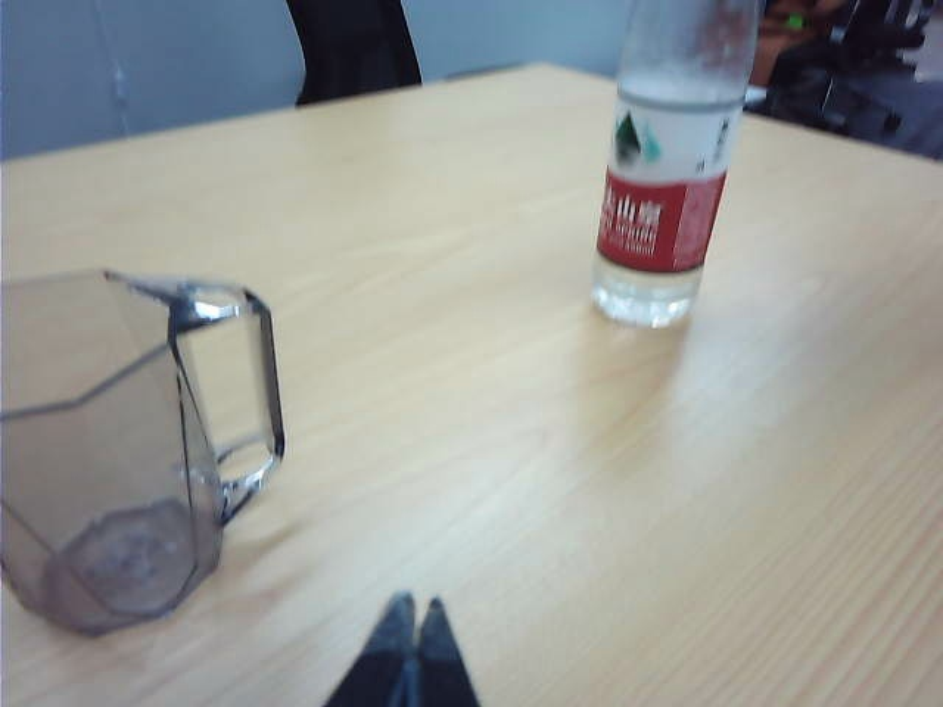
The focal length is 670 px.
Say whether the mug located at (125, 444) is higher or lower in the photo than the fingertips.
Higher
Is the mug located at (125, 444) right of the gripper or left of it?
Left
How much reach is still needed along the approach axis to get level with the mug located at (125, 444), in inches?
About 3.4 inches
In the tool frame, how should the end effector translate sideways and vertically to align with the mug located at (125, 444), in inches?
Left by 3.6 inches, down by 1.3 inches
